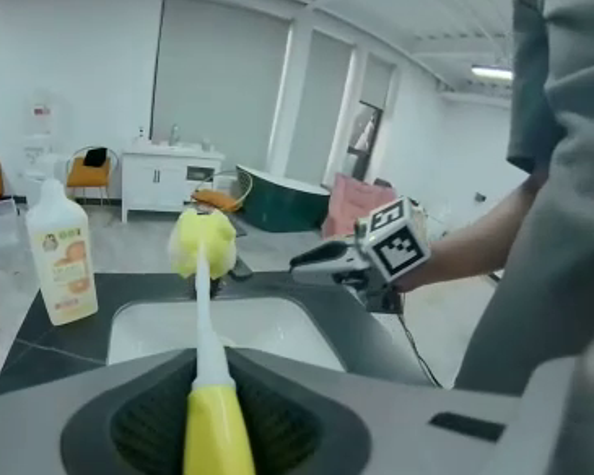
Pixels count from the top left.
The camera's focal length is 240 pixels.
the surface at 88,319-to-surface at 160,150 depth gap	1.64 m
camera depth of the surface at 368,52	3.26 m
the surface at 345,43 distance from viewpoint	3.10 m
